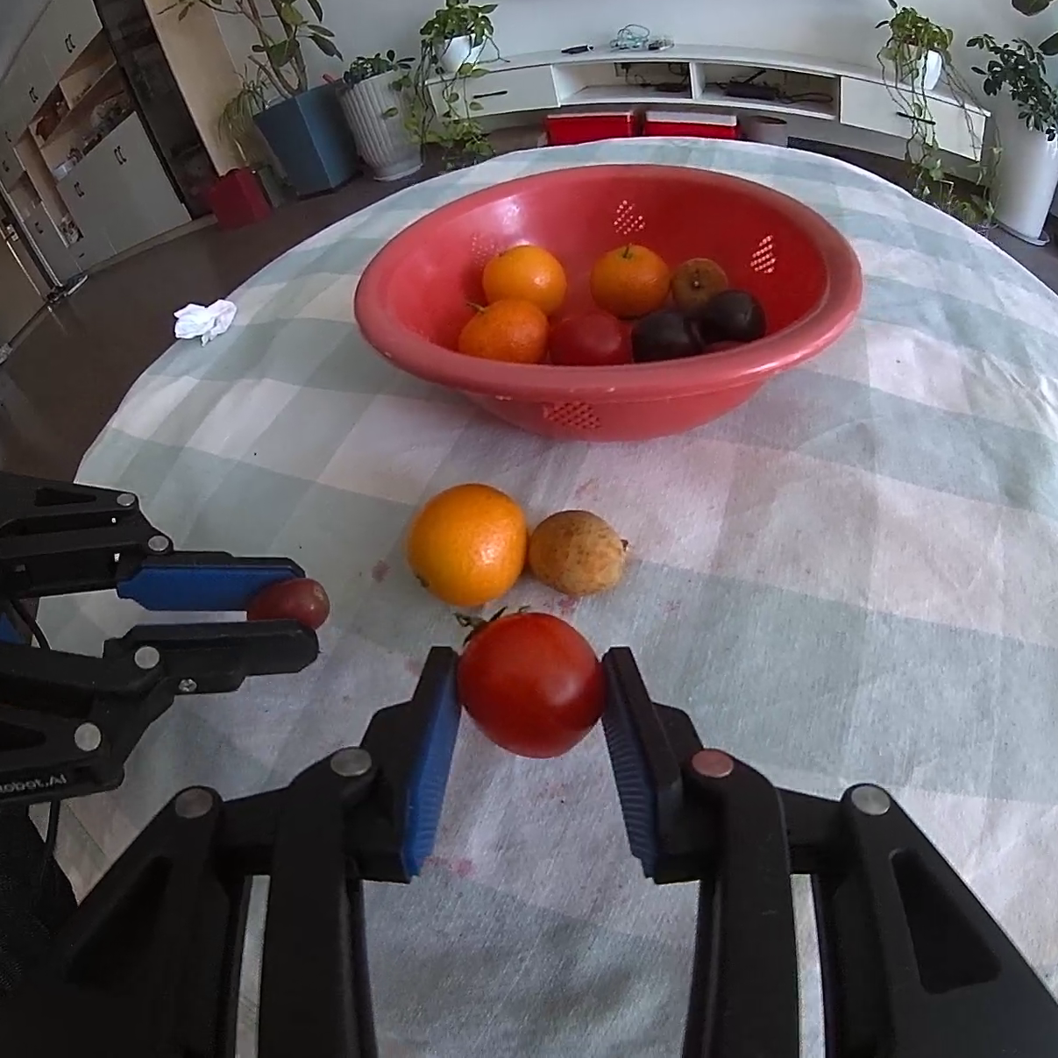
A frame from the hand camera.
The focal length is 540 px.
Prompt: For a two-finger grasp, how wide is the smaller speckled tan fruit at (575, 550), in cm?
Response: 2.9

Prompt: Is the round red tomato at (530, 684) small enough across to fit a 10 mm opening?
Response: No

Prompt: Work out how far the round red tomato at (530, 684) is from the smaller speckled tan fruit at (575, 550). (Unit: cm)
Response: 5.4

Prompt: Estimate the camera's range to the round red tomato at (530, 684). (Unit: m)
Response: 0.104

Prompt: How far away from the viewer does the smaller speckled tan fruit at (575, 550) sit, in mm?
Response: 150

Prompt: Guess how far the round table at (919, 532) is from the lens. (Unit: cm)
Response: 15.0

